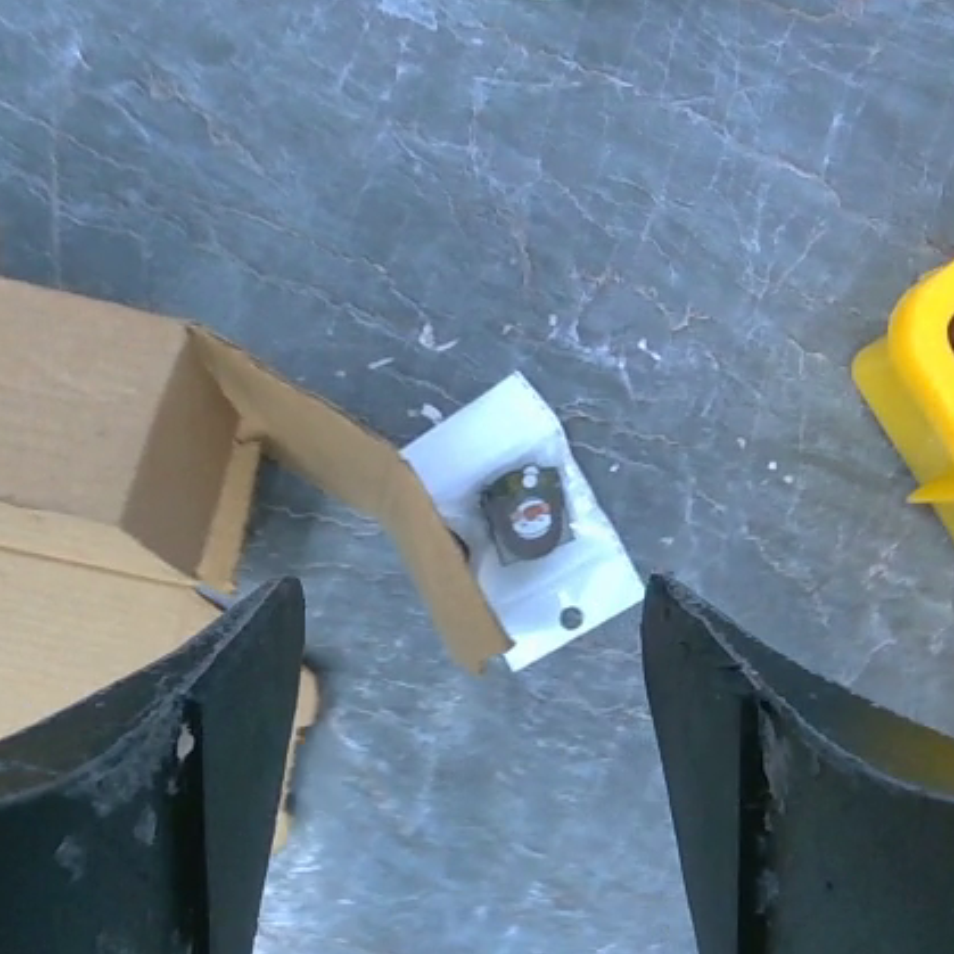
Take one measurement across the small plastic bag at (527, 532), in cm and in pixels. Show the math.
True size: about 8.3 cm
Endpoints: (464, 408), (579, 633)
Size in pixels = sqrt((579 - 464)^2 + (633 - 408)^2) = 253 px
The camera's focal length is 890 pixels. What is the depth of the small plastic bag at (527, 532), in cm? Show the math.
Distance from the camera = focal length * true size / size in pixels = 890 * 8.3 / 253 = 29.2 cm
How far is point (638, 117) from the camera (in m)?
0.302
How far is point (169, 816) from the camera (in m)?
0.084
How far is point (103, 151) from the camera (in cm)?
28.1
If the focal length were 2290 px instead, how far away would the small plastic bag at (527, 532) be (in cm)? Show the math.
Distance from the camera = focal length * true size / size in pixels = 2290 * 8.3 / 253 = 75.1 cm
